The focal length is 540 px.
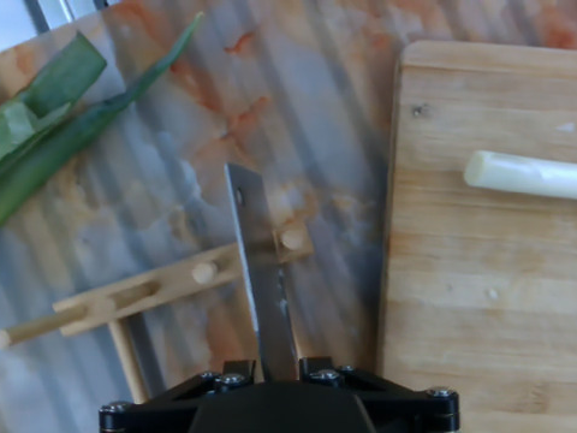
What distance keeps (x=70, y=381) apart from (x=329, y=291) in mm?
171

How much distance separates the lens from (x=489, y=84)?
33.1cm

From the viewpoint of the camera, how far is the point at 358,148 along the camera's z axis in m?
0.346

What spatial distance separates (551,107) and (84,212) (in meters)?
0.294

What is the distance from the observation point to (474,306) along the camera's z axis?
32.7 centimetres

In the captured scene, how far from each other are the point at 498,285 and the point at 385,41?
6.58 inches

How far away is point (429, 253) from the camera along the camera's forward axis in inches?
12.89

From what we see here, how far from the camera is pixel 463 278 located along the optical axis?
1.073 ft

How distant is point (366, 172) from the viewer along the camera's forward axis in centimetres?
34.5

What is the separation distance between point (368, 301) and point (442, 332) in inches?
1.89

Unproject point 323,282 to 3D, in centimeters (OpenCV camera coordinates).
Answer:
(2.2, 4.1, 34.2)

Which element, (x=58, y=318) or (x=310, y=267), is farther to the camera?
(x=310, y=267)

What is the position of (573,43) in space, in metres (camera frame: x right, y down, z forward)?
(0.182, -0.110, 0.351)

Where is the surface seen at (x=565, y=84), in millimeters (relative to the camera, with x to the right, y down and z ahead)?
(168, -80, 332)

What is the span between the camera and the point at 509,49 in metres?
0.333

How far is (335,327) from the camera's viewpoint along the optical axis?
34.1cm

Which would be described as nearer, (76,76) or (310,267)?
(76,76)

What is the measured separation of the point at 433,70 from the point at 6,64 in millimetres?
265

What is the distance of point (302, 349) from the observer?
1.116ft

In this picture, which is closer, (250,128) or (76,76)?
(76,76)
